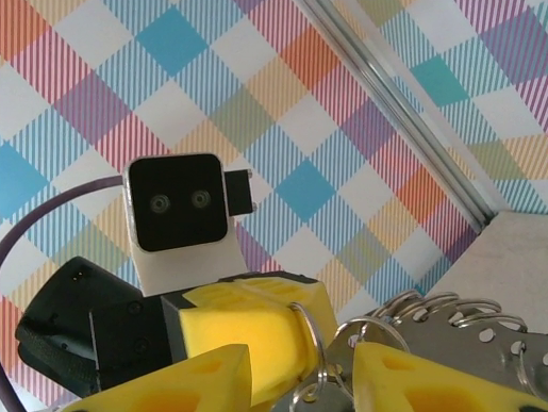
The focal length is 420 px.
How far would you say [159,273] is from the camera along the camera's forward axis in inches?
7.41

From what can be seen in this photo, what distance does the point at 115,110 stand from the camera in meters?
0.70

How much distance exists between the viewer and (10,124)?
0.67 m

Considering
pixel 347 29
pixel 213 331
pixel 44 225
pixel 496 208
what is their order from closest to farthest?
pixel 213 331
pixel 44 225
pixel 347 29
pixel 496 208

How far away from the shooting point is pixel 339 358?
116 mm

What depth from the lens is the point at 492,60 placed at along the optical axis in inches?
22.11

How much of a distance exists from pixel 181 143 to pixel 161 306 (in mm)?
588

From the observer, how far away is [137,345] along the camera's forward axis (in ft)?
0.56

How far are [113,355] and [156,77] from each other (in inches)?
24.87

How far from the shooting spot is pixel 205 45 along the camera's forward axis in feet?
2.41

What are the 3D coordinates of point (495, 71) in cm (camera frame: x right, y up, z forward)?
(31.2, 18.9, 57.2)

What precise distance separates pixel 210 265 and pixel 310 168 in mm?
601

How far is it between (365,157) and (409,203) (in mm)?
134

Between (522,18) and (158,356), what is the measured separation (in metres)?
0.54

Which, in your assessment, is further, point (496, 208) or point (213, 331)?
point (496, 208)

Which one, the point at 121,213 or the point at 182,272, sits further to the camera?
the point at 121,213

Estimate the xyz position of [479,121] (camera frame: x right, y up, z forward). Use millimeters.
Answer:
(341, 140, 675)

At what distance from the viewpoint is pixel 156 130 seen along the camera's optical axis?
28.38 inches

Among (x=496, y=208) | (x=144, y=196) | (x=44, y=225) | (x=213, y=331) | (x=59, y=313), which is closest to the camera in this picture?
(x=213, y=331)

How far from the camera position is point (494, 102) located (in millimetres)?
617

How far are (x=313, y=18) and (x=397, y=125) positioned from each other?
0.26 m

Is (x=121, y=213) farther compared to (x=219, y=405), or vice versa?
(x=121, y=213)

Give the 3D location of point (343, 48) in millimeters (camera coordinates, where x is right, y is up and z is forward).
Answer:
(130, 296, 778)
